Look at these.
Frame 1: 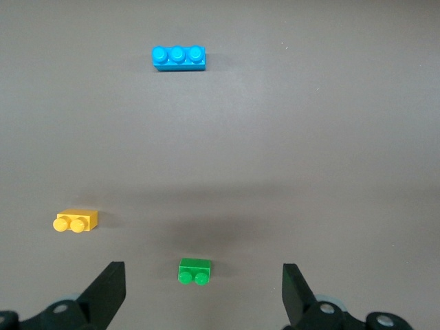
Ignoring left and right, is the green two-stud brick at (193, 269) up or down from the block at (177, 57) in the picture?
down
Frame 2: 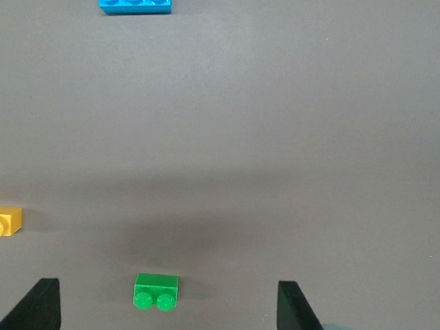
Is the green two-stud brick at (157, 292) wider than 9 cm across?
No
